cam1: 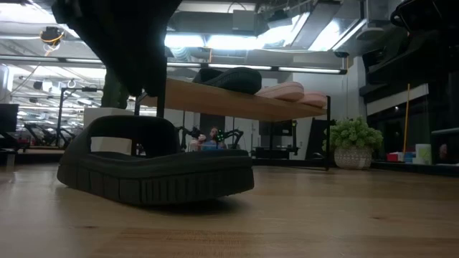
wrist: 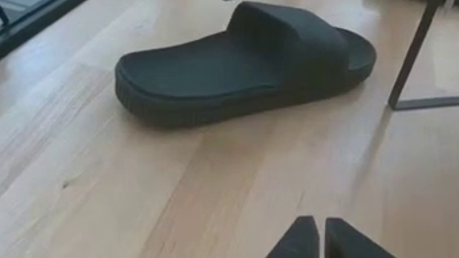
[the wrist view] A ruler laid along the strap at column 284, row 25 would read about 95 millimeters.
